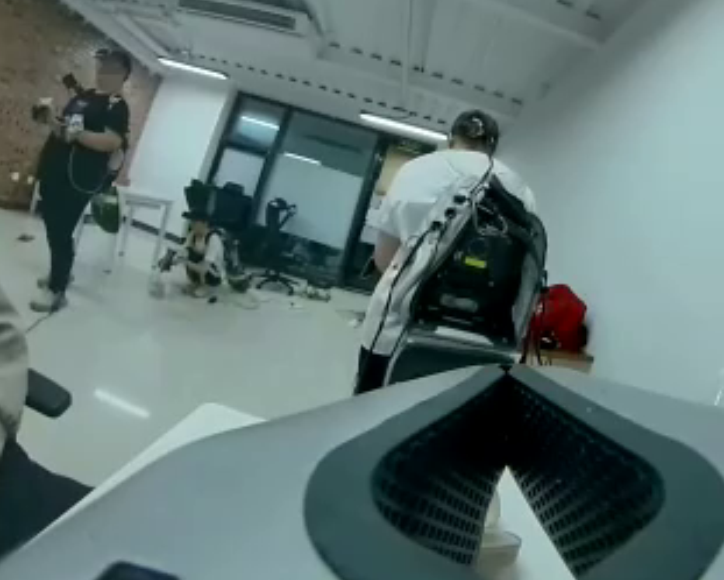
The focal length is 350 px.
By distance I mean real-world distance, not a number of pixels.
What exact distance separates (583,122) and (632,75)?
48.8cm

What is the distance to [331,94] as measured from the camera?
3.585 metres

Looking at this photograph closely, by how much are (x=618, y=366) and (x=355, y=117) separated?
343.8 cm

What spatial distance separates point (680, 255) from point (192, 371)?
2.531 metres

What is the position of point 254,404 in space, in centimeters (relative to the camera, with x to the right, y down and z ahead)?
(-58.8, 61.6, 204.7)

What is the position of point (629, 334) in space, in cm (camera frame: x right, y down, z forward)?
(99.0, 23.0, 112.1)

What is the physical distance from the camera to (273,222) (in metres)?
4.032

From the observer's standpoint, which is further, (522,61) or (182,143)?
(182,143)

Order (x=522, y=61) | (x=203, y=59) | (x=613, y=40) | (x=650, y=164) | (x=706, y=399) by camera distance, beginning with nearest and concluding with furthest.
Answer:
1. (x=706, y=399)
2. (x=650, y=164)
3. (x=613, y=40)
4. (x=522, y=61)
5. (x=203, y=59)

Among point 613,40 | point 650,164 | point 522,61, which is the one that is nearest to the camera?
point 650,164

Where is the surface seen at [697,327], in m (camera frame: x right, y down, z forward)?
(0.995, 0.188, 0.788)

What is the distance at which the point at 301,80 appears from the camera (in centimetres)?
351.7

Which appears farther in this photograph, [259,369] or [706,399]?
[259,369]

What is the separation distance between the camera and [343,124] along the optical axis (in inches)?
146.05

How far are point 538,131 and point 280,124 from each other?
281.6 cm

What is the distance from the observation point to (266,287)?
13.269 feet

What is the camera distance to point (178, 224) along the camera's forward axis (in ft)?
13.291

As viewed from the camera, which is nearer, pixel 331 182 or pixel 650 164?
pixel 650 164

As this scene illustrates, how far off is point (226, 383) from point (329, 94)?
2951 millimetres

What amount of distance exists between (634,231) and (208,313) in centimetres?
308.3

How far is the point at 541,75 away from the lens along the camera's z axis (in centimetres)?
217.1

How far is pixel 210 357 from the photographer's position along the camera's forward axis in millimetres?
2418

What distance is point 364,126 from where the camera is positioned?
368.1cm
